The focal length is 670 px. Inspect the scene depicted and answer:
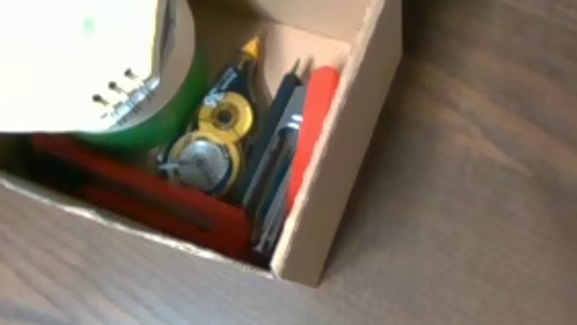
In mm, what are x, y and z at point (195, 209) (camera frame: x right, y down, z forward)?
(-46, 24, 328)

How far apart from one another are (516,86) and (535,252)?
85 mm

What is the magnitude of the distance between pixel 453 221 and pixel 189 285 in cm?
14.1

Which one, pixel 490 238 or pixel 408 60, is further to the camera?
pixel 408 60

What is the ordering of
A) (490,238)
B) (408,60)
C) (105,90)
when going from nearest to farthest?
1. (105,90)
2. (490,238)
3. (408,60)

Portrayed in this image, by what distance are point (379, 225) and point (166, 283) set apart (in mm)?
116

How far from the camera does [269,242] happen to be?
0.330 m

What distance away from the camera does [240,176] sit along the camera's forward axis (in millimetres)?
346

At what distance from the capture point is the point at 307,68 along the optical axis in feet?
1.186

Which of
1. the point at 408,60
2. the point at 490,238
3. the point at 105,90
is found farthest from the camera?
the point at 408,60

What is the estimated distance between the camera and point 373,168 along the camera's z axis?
1.136 ft

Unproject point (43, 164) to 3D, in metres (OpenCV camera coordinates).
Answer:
(-0.131, 0.001, 0.356)

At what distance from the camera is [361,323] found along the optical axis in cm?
32.9

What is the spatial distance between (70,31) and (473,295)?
0.222m

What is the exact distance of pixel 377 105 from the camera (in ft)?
1.095

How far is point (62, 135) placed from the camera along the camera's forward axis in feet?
1.117

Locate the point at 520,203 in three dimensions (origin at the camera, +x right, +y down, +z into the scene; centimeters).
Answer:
(11.5, 2.1, 32.9)

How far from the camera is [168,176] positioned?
351 mm

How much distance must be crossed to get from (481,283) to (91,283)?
8.10 inches

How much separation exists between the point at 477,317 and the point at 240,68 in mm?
178

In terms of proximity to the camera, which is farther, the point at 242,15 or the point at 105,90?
the point at 242,15

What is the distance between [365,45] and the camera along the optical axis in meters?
0.255
